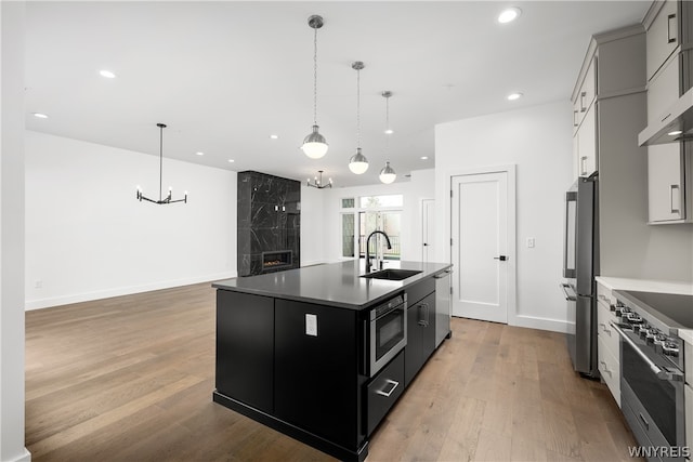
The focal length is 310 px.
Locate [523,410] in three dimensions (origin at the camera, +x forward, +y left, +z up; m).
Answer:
(2.16, -1.23, -1.25)

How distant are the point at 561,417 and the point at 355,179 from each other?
7.91 meters

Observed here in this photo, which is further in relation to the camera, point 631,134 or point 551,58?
point 551,58

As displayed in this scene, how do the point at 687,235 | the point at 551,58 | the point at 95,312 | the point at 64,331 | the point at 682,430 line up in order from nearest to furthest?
the point at 682,430, the point at 687,235, the point at 551,58, the point at 64,331, the point at 95,312

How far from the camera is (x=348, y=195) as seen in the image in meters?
10.8

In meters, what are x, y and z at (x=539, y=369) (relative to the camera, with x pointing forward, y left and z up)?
(2.80, -1.74, -1.25)

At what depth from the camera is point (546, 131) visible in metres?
3.89

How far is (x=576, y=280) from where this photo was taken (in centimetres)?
264

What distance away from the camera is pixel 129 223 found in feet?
20.2

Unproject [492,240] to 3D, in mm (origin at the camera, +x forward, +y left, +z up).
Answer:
(4227, -1975, -132)

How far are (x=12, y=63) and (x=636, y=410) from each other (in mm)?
3721

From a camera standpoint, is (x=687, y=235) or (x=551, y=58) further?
(x=551, y=58)

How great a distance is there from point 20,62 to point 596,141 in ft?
12.9

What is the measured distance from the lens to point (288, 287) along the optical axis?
2121 millimetres

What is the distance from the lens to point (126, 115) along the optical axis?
4242 mm

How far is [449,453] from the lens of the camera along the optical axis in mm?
1743

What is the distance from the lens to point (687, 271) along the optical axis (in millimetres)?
2260

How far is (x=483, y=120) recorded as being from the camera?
4.28 m

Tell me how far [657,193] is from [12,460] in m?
4.20

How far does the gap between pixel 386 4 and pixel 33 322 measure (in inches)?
225

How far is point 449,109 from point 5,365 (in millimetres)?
4544

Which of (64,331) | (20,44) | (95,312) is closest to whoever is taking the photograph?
(20,44)
